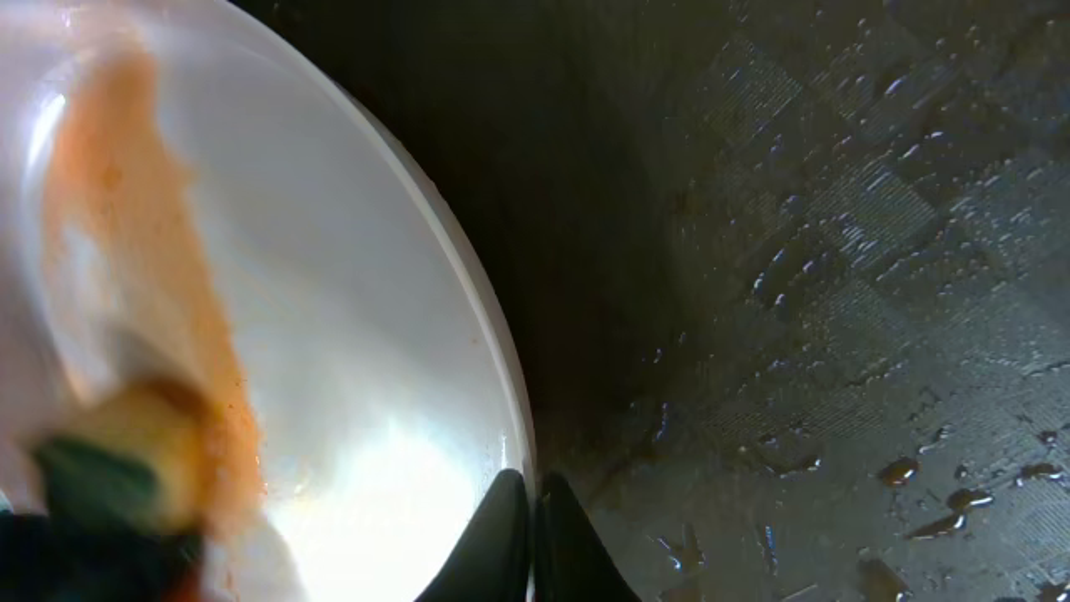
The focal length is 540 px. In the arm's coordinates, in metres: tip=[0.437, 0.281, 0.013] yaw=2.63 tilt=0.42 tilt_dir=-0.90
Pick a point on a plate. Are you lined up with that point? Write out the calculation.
Plate: at (336, 336)
Where the gripper would land: (555, 458)
Gap right in the image ≈ -0.046 m
Gap up in the image ≈ 0.021 m
Image right, in the arm's axes = (cos(yaw), sin(yaw)) = (cos(2.63), sin(2.63)) = (-0.872, 0.490)
Image up, in the arm's axes = (-sin(yaw), cos(yaw)) = (-0.490, -0.872)
Move = gap right × image right + gap up × image up = -0.046 × (-0.872, 0.490) + 0.021 × (-0.490, -0.872) = (0.030, -0.041) m
New position = tip + move = (0.437, 0.281) + (0.030, -0.041) = (0.467, 0.240) m
Length of the move = √(0.030² + (-0.041)²) = 0.051 m
Lined up (within 0.02 m)? 0.051 ≥ 0.02, so no
